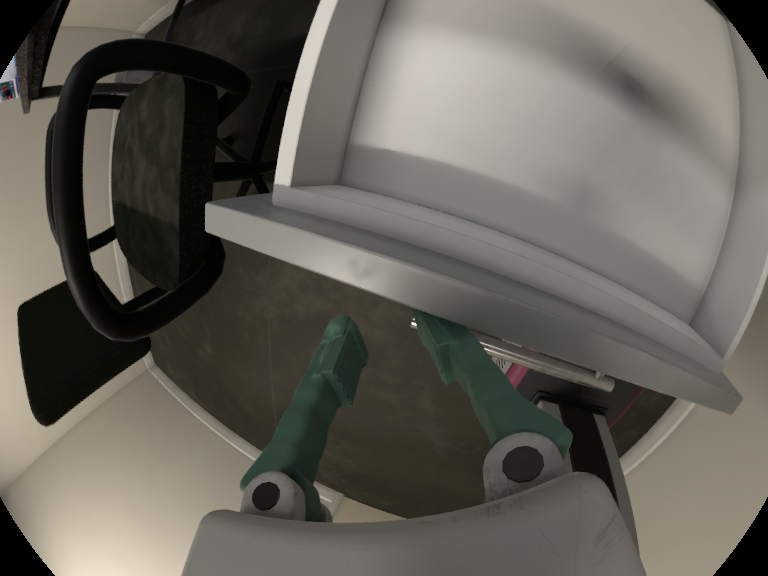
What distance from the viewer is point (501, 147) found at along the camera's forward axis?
0.138 meters

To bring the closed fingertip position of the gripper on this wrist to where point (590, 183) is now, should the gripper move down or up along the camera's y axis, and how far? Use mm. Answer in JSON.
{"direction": "up", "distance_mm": 90}

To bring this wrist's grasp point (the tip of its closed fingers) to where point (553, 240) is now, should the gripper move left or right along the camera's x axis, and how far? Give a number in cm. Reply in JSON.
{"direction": "right", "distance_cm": 11.0}

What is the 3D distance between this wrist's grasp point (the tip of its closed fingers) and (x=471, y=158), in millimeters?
117

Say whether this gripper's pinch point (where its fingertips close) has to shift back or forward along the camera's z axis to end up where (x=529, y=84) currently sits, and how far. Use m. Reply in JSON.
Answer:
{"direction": "back", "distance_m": 0.019}

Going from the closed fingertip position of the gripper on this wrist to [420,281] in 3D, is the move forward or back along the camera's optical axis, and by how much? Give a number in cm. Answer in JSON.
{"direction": "back", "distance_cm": 3.5}

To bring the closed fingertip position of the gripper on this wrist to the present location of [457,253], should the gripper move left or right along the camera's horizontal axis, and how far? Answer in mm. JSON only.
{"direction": "right", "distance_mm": 31}

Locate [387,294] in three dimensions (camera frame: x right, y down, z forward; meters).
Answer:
(0.001, 0.003, 0.105)

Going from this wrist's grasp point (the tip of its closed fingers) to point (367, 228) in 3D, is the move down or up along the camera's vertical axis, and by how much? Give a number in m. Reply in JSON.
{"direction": "up", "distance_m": 0.050}

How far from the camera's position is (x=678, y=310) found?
0.122 m

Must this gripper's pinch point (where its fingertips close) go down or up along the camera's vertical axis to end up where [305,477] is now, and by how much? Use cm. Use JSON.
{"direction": "down", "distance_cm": 3.9}

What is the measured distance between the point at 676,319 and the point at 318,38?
313 millimetres

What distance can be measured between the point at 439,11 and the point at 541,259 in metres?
0.183

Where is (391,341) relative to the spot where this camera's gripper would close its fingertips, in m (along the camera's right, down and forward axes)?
(0.021, 0.146, 0.681)

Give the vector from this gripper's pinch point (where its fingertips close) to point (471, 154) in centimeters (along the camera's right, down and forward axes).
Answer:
(5.3, -10.6, 1.2)

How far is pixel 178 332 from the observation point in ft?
4.349

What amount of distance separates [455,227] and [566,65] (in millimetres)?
147

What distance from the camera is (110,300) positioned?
301 millimetres

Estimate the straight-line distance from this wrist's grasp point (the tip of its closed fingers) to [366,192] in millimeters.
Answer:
95

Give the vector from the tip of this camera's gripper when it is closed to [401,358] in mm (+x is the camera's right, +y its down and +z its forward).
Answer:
(54, 206, 694)
